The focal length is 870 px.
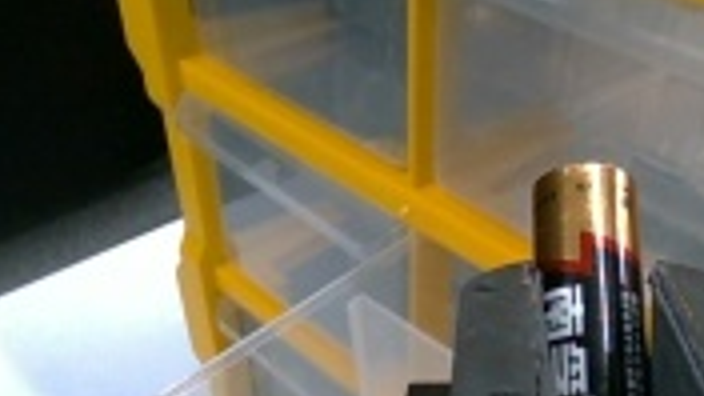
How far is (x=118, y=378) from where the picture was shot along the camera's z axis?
510 mm

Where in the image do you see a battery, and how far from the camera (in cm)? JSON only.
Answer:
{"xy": [590, 362], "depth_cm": 9.6}

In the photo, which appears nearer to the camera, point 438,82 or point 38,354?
point 438,82

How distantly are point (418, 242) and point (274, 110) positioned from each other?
0.076 meters

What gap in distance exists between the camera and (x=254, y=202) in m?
0.351

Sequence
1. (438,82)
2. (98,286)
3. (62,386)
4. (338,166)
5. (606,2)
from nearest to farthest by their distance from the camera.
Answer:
(606,2) < (438,82) < (338,166) < (62,386) < (98,286)

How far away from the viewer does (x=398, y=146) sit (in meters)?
0.266

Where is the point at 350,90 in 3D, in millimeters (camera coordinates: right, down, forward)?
(1, -33, 278)

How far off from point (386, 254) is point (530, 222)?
49mm

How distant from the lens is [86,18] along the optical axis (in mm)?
1058

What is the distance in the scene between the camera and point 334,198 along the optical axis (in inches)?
11.46

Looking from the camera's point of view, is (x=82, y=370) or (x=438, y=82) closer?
(x=438, y=82)

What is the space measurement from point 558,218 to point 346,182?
0.576 feet

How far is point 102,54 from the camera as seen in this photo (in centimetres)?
109.1

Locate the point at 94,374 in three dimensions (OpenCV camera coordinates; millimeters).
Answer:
(-141, 100, 516)

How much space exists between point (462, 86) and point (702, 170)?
74 millimetres

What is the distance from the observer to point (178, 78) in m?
0.345

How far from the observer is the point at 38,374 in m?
0.517
